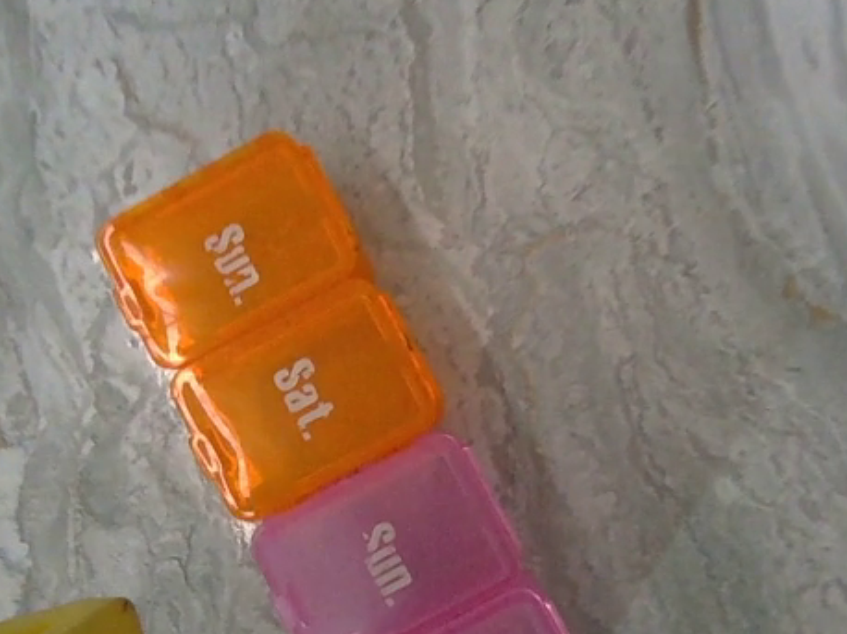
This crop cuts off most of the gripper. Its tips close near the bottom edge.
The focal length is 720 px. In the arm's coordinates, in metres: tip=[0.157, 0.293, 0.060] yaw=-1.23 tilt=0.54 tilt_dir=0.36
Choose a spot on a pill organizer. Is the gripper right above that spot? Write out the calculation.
Pill organizer: pixel (252, 233)
Spot straight below the gripper: (500, 586)
Offset right in the image ≈ -0.041 m
Offset up in the image ≈ 0.058 m
Image right, in the arm's axes = (cos(yaw), sin(yaw)) = (cos(-1.23), sin(-1.23)) = (0.334, -0.942)
Image up, in the arm's axes = (-sin(yaw), cos(yaw)) = (0.942, 0.334)
Move = offset right × image right + offset up × image up = -0.041 × (0.334, -0.942) + 0.058 × (0.942, 0.334) = (0.041, 0.058) m
Target = tip + move = (0.157, 0.293) + (0.041, 0.058) = (0.198, 0.351) m
Distance to move = √(0.041² + 0.058²) = 0.071 m
Lined up (within 0.02 m)? 0.071 ≥ 0.02, so no
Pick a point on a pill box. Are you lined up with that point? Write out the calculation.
Pill box: pixel (309, 398)
Spot straight below the gripper: (500, 586)
Offset right in the image ≈ -0.031 m
Offset up in the image ≈ 0.031 m
Image right, in the arm's axes = (cos(yaw), sin(yaw)) = (cos(-1.23), sin(-1.23)) = (0.334, -0.942)
Image up, in the arm's axes = (-sin(yaw), cos(yaw)) = (0.942, 0.334)
Move = offset right × image right + offset up × image up = -0.031 × (0.334, -0.942) + 0.031 × (0.942, 0.334) = (0.019, 0.040) m
Target = tip + move = (0.157, 0.293) + (0.019, 0.040) = (0.176, 0.333) m
Distance to move = √(0.019² + 0.040²) = 0.044 m
Lined up (within 0.02 m)? 0.044 ≥ 0.02, so no
